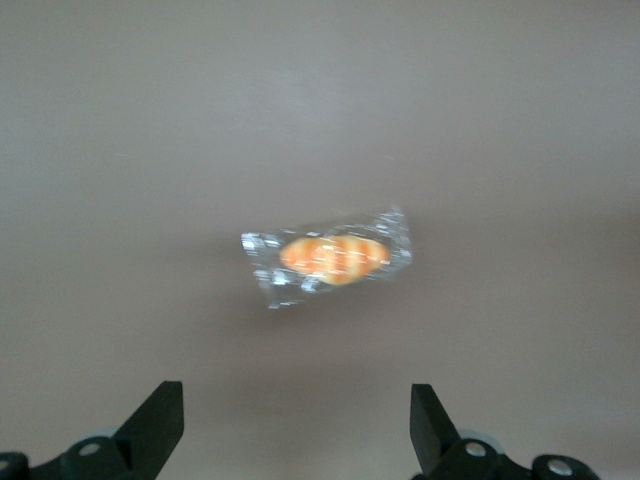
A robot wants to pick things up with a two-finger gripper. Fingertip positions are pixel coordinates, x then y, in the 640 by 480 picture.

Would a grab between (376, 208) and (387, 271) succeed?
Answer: No

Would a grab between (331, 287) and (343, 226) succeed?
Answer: Yes

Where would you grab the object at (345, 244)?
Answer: [[336, 288], [342, 226]]

